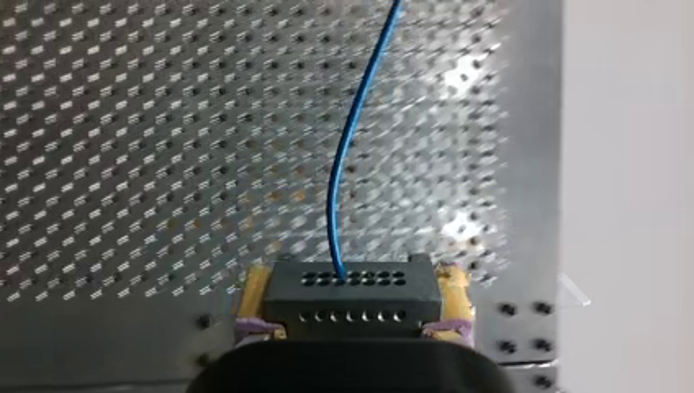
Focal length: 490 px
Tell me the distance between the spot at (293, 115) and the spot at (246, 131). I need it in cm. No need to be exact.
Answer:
4
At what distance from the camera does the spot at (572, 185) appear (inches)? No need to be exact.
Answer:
17
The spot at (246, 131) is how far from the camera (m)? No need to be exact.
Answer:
0.38
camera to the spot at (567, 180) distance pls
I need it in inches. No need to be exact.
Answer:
17
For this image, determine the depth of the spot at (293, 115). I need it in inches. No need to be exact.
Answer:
15
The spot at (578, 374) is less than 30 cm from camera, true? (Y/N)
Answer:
N.
